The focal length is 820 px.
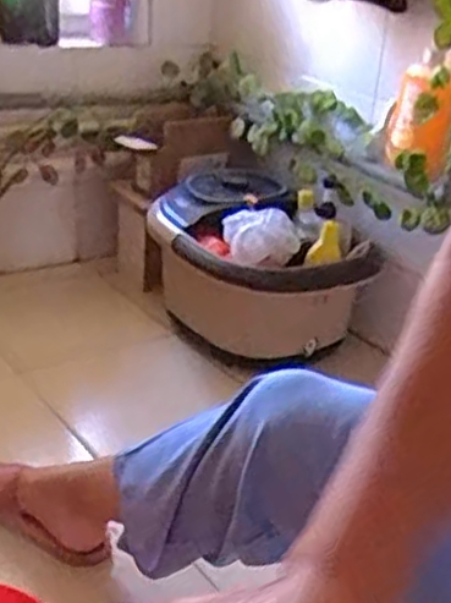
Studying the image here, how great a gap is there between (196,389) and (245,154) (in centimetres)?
42.6

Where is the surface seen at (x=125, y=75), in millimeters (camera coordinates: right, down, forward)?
(-183, -411, 1612)

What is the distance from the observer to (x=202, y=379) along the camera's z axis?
4.894ft

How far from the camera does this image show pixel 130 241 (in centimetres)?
161.5

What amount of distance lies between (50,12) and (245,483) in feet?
3.698

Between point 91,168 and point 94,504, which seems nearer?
point 94,504

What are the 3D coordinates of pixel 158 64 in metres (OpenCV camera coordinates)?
(-0.124, -0.436, 1.631)

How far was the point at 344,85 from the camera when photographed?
4.630ft

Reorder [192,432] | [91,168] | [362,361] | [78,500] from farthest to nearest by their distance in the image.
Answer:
[91,168], [362,361], [78,500], [192,432]

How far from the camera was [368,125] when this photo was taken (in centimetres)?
138.4

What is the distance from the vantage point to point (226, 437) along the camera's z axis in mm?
711

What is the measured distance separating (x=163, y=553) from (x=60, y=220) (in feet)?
3.205

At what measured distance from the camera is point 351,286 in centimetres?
130.6

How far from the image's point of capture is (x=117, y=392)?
4.713 feet

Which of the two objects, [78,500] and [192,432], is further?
[78,500]

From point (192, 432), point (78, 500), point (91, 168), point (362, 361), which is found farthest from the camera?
point (91, 168)

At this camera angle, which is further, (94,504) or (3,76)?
(3,76)

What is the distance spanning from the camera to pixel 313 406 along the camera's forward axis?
2.126 ft

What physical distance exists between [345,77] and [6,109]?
58.5 cm

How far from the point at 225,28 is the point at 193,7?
0.071m

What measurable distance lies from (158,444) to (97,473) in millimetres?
117

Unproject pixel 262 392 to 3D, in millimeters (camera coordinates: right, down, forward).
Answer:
(31, 77, 694)

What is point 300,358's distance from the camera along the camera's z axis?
1.369 m
